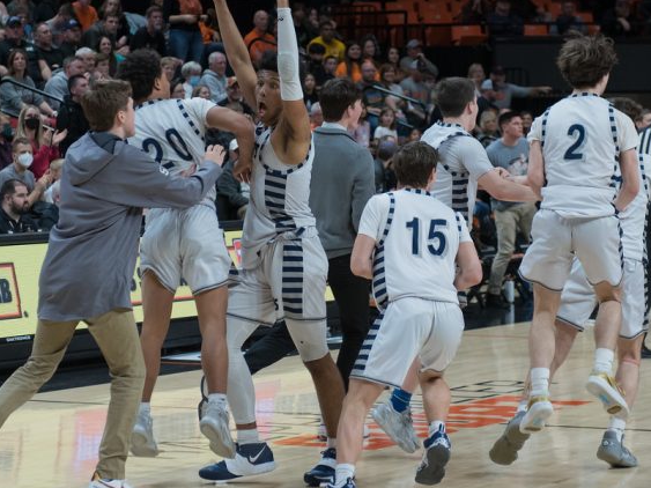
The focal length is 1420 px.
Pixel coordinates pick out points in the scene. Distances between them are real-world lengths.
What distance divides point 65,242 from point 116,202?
0.94ft

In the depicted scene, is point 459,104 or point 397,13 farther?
point 397,13

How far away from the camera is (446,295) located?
20.7 ft

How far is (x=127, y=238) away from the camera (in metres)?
6.42

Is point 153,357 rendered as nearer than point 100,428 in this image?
Yes

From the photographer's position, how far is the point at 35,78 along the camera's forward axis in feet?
51.0

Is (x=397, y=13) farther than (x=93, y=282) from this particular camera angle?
Yes

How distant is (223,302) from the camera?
6.88 m

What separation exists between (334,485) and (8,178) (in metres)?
6.82

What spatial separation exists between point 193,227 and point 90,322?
31.5 inches

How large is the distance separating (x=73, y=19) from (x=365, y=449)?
389 inches

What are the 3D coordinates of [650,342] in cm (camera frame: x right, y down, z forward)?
(276, 84, 1198)

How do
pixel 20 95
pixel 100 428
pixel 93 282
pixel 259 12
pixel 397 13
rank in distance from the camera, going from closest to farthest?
pixel 93 282 → pixel 100 428 → pixel 20 95 → pixel 259 12 → pixel 397 13

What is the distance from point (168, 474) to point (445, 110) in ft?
7.71

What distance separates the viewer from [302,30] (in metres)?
19.8

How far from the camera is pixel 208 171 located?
6.54 meters

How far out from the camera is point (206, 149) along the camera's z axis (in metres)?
7.07

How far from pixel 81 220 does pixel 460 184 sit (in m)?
2.09

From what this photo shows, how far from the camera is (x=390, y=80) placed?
20153mm

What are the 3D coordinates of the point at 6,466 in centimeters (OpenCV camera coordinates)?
(-167, 117, 752)

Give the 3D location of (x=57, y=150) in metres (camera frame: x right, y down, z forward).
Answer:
(-2.50, -0.87, 13.33)

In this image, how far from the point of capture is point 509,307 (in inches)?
583

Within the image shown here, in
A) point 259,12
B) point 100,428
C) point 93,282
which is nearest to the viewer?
point 93,282
